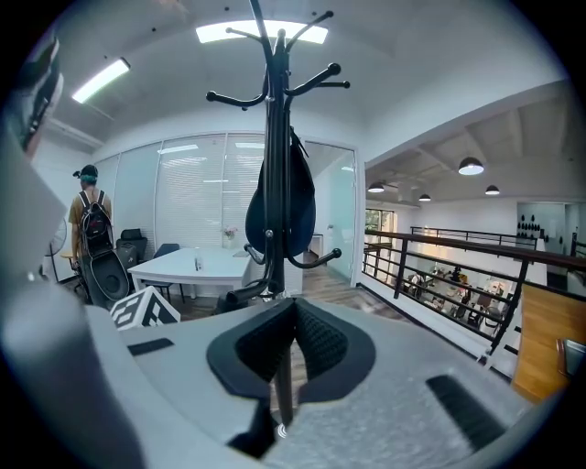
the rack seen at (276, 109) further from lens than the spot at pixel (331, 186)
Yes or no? no
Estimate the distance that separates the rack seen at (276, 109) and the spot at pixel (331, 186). approx. 2.61 meters
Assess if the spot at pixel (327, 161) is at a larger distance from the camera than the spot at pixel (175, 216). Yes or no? yes
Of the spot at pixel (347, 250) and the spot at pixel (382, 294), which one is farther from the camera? the spot at pixel (347, 250)
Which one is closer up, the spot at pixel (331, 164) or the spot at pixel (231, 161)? the spot at pixel (231, 161)
